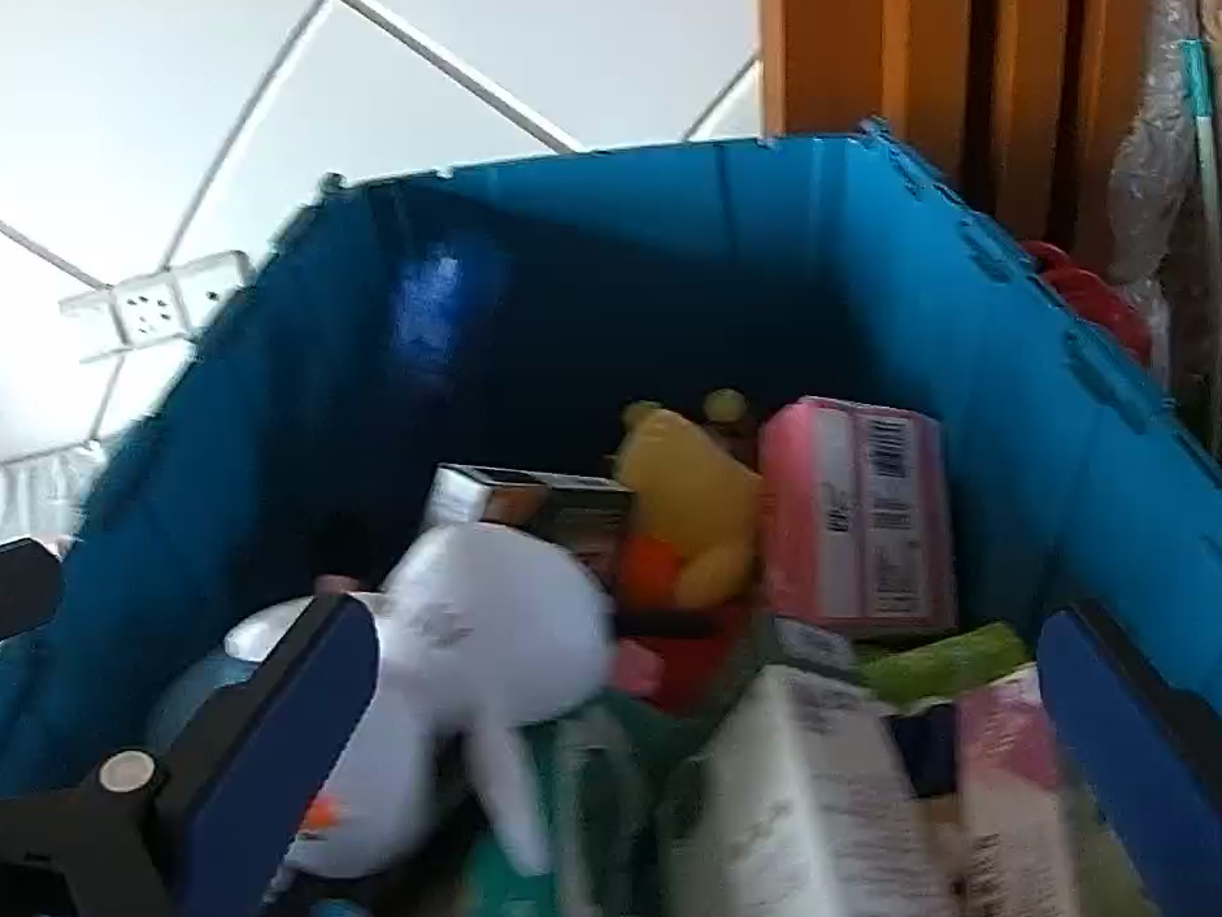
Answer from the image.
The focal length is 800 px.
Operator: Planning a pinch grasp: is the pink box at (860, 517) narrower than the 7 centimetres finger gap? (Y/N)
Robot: N
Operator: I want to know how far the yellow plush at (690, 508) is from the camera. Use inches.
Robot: 16.3 inches.
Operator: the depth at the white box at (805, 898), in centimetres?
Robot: Roughly 15.2 centimetres.
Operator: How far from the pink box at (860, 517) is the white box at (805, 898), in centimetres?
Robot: Roughly 23.4 centimetres.
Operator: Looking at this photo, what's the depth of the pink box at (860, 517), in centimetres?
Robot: Approximately 37.5 centimetres.
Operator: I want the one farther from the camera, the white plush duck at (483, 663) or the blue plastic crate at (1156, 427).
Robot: That's the blue plastic crate.
